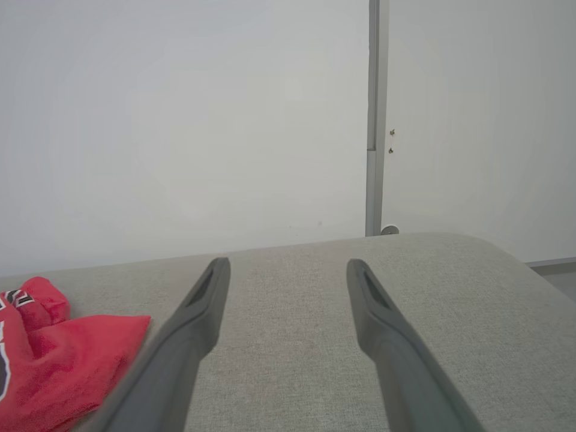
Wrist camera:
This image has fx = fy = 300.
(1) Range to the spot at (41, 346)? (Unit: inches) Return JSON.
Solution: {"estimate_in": 9.4}
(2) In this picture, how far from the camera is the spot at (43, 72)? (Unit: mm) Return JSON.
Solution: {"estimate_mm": 478}
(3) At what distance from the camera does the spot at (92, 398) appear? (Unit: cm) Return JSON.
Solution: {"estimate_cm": 21.3}
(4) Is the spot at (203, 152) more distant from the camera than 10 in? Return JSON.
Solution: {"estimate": true}
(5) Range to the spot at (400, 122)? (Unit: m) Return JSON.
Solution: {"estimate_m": 0.621}
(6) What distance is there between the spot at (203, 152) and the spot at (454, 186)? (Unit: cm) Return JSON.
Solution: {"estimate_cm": 56.3}
